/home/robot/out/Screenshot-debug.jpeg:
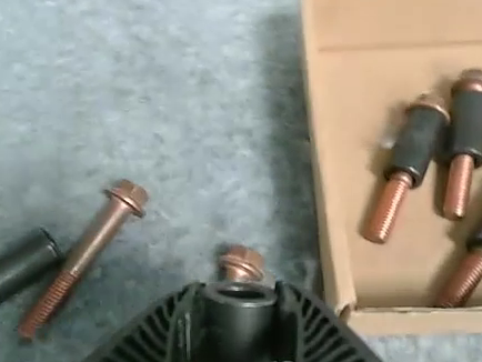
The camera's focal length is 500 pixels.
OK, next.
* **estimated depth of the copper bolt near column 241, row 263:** 19.4 centimeters
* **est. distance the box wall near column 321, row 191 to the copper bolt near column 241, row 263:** 4.2 centimeters
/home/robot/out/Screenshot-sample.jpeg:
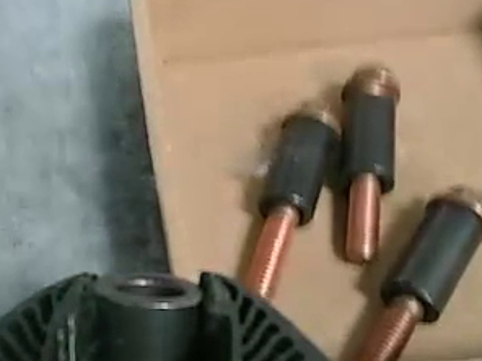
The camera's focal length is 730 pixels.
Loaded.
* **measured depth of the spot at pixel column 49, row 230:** 23.3 centimeters
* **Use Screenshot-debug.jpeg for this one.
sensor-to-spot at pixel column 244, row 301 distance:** 10.9 centimeters
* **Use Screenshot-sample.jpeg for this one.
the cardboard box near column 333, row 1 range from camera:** 27.8 centimeters
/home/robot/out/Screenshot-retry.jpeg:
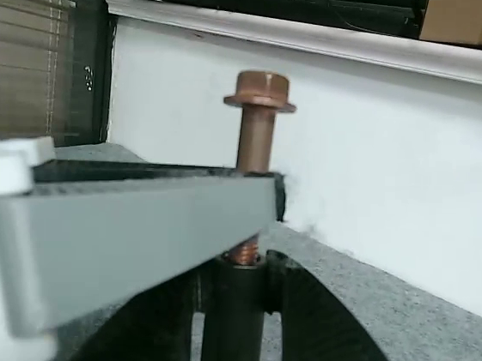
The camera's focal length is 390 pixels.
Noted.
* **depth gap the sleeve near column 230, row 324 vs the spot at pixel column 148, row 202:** 4.2 centimeters
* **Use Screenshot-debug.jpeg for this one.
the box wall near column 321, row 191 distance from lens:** 18.6 centimeters
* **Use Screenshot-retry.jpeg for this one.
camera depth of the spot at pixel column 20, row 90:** 62.9 centimeters
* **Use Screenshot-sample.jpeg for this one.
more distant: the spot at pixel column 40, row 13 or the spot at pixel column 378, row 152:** the spot at pixel column 40, row 13
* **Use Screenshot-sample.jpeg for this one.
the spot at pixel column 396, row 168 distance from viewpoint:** 25.6 centimeters
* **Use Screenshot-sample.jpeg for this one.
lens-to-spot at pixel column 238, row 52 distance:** 28.7 centimeters
